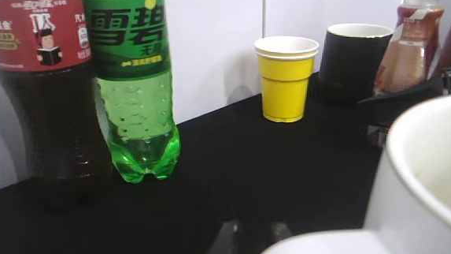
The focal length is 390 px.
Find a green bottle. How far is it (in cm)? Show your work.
Location: (128, 73)
Opposite edges: (96, 78), (171, 70)
Size in the image = √((171 − 96)² + (78 − 70)²) = 75 px
Actual size ≈ 5.6 cm
Depth = focal length × actual size ÷ size in the image = 390 × 5.6 ÷ 75 = 29.1 cm
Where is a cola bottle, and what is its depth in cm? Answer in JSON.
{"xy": [42, 80], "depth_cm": 25.3}
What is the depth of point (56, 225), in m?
0.282
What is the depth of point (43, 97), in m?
0.258
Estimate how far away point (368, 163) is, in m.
0.359
